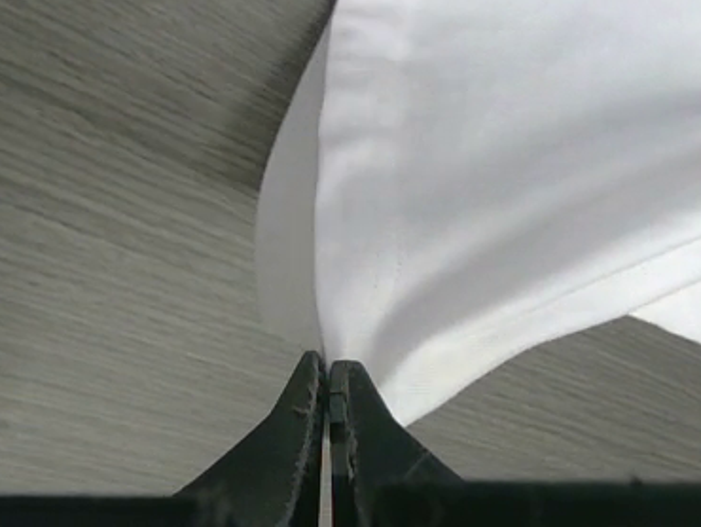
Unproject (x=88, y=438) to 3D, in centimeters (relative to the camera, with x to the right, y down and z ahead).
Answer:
(-8.4, 5.6, 23.5)

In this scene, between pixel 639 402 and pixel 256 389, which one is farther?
pixel 639 402

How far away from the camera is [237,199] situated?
0.22 meters

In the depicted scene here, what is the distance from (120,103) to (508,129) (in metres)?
0.12

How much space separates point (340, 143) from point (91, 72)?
0.237ft

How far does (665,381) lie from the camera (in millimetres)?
326

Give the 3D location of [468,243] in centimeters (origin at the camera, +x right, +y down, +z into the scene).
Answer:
(4.0, -0.7, 25.1)

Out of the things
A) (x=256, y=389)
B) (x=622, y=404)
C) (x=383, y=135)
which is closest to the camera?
(x=383, y=135)

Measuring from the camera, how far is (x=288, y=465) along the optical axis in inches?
3.48

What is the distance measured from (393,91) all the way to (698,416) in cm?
22.6

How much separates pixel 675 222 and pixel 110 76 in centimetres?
19.7

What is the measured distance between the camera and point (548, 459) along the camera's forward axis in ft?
1.04

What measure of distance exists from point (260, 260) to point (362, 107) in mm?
57

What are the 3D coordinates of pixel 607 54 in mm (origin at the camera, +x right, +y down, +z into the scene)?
(85, -70, 248)

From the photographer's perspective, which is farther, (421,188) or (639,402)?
(639,402)

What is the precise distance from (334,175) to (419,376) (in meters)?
0.07

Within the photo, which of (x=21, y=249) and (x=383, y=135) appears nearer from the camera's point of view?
(x=21, y=249)

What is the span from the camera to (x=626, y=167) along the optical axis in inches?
10.32

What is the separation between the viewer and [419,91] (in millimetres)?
231

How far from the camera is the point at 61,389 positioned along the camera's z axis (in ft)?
0.74

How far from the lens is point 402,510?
0.04 m

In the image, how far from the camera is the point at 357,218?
23.4cm

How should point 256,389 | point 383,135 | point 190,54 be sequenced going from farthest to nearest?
point 256,389, point 383,135, point 190,54
